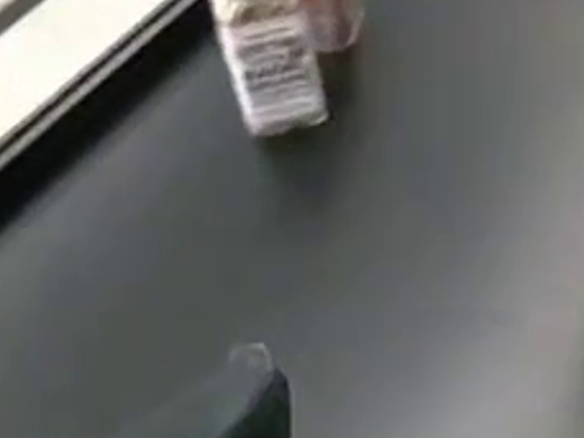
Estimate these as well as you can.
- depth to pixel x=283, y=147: 0.479 m
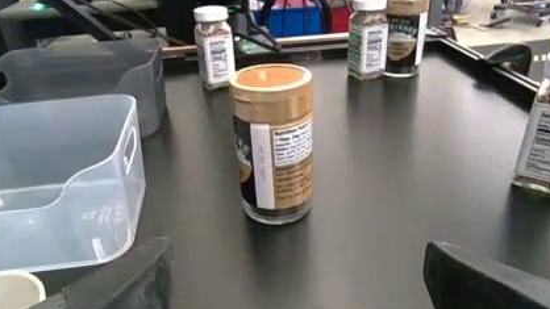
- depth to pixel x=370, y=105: 0.546 m
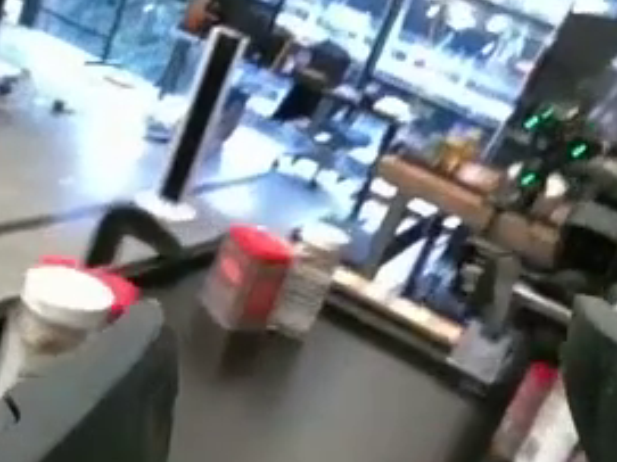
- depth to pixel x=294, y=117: 4.776 m
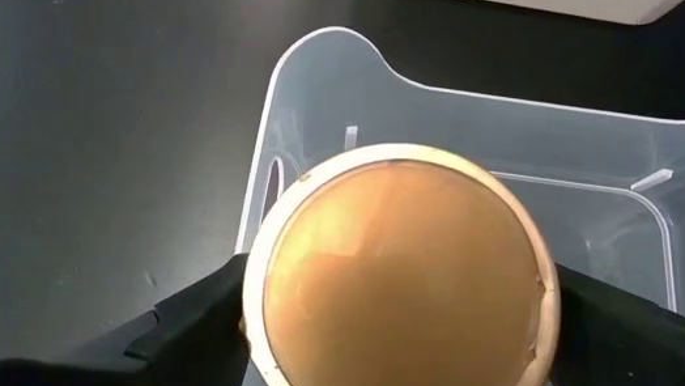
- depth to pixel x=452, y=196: 0.083 m
